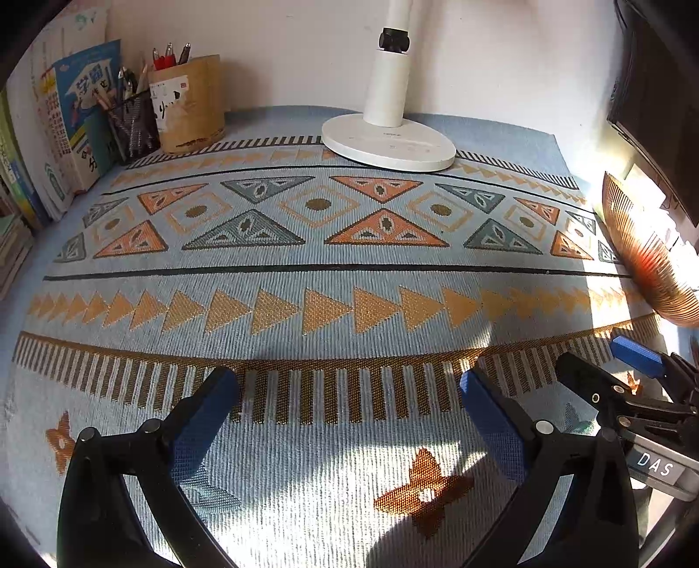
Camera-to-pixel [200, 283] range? Roughly 145 millimeters
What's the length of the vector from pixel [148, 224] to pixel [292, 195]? Roughly 128 millimeters
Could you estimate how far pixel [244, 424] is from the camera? Roughly 101 millimeters
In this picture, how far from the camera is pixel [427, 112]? Roughly 332 millimeters
